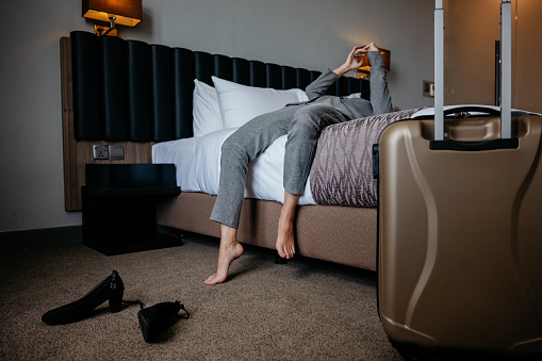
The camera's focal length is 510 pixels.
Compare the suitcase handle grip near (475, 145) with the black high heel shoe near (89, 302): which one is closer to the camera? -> The closer one is the suitcase handle grip.
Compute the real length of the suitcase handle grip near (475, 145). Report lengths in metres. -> I'd guess 0.192 m.
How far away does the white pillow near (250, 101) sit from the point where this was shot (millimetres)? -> Roughly 2799 mm from the viewpoint.
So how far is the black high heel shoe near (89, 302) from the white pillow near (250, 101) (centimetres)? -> Estimated: 160.3 cm.
